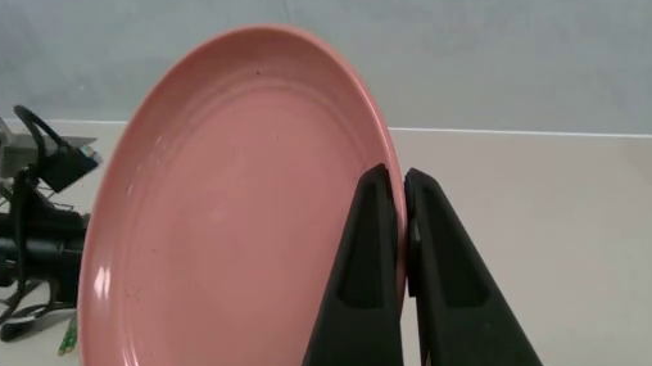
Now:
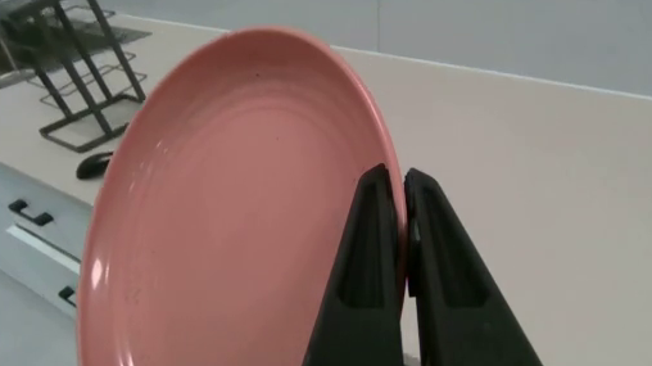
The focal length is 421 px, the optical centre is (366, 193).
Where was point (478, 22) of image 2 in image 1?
[404, 81]
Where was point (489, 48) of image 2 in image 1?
[422, 104]
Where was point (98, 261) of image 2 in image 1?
moved
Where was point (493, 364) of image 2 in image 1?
on the gripper
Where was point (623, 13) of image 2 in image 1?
[544, 53]
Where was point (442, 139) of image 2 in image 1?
hidden
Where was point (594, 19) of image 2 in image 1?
[518, 63]
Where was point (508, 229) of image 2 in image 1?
hidden
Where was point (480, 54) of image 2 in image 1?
[415, 111]
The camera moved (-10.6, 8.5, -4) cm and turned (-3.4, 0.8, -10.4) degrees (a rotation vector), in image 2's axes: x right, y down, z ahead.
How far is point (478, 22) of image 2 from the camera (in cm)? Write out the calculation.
Match in image 1: (404, 81)
Lens distortion: small
Corrected for the turn = (404, 81) rotated by (3.4, -0.8, 10.4) degrees = (421, 62)
Shift in x = 421 − 478 = -57 px
Pixels from centre = 421 − 366 = 55 px
Depth = (focal length × move right − pixels from centre × move ahead) / shift = (421 × (-10.6) − 55 × (-4)) / (-57) = (-4462.6 − (-220)) / (-57) = -4242.6 / (-57) = 74.4 cm
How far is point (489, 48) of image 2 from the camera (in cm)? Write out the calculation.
Match in image 1: (422, 104)
Lens distortion: small
Corrected for the turn = (422, 104) rotated by (3.4, -0.8, 10.4) degrees = (434, 89)
Shift in x = 434 − 489 = -55 px
Pixels from centre = 434 − 366 = 68 px
Depth = (focal length × move right − pixels from centre × move ahead) / shift = (421 × (-10.6) − 68 × (-4)) / (-55) = (-4462.6 − (-272)) / (-55) = -4190.6 / (-55) = 76.2 cm
